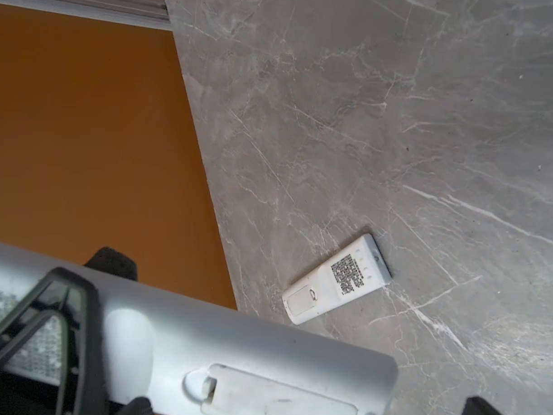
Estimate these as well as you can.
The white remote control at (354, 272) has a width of 0.046 metres.
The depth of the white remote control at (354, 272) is 0.304 metres.
